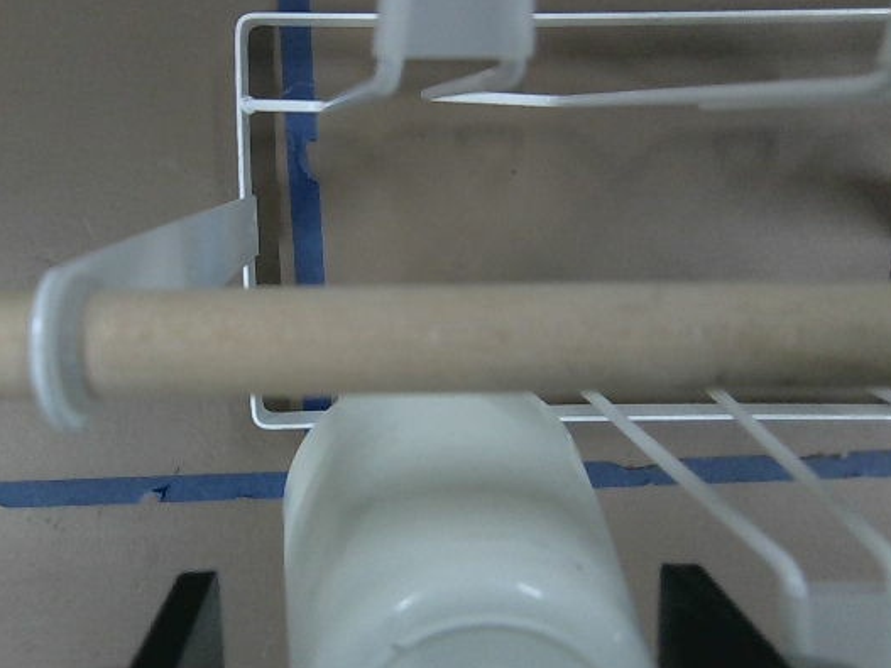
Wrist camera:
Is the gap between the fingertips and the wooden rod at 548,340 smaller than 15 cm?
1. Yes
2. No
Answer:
1
